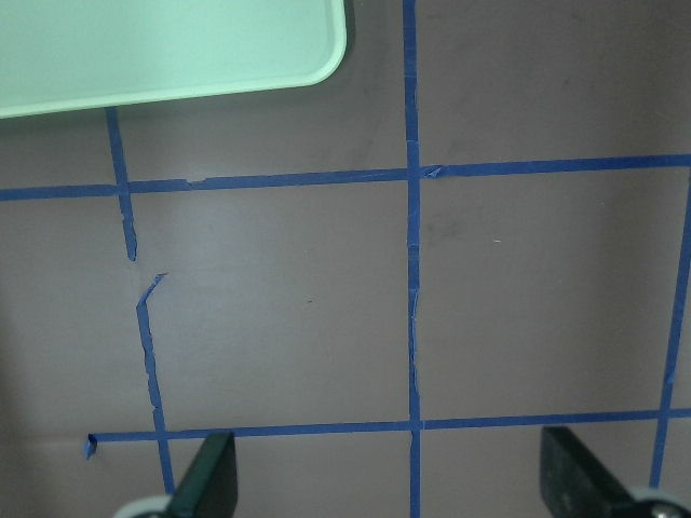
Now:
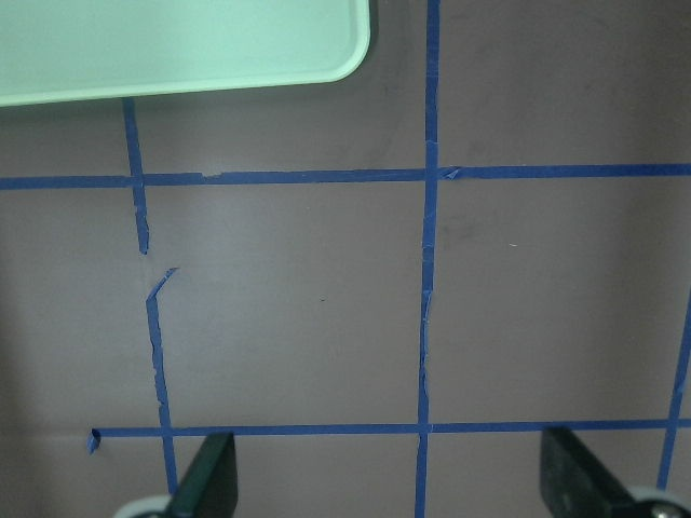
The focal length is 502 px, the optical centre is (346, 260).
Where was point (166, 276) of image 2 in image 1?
[155, 282]
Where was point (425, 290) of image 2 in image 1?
[412, 289]
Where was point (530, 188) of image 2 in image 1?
[512, 184]
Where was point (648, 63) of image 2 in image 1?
[626, 55]
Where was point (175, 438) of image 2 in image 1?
[170, 441]
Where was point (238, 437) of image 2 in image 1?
[236, 437]
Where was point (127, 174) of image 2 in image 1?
[113, 182]
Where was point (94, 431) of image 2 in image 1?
[90, 436]
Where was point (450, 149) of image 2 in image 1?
[431, 148]
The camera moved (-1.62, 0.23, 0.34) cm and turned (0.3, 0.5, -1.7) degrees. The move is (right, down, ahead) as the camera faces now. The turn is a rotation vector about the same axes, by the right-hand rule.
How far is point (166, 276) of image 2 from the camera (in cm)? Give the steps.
In image 1: (155, 282)
Lens distortion: small
Corrected for the turn = (155, 282) rotated by (-0.3, -0.5, 1.7) degrees = (149, 279)
Shift in x = 149 - 166 = -17 px
Pixels from centre = 149 - 346 = -197 px
Depth = (focal length * move right - pixels from centre * move ahead) / shift = (502 * (-1.62) - (-197) * 0.34) / (-17) = (-813.24 - (-66.98)) / (-17) = -746.26 / (-17) = 43.9 cm
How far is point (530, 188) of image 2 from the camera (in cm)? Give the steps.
In image 1: (512, 184)
Lens distortion: small
Corrected for the turn = (512, 184) rotated by (-0.3, -0.5, 1.7) degrees = (509, 192)
Shift in x = 509 - 530 = -21 px
Pixels from centre = 509 - 346 = 163 px
Depth = (focal length * move right - pixels from centre * move ahead) / shift = (502 * (-1.62) - 163 * 0.34) / (-21) = (-813.24 - 55.42) / (-21) = -868.66 / (-21) = 41.4 cm
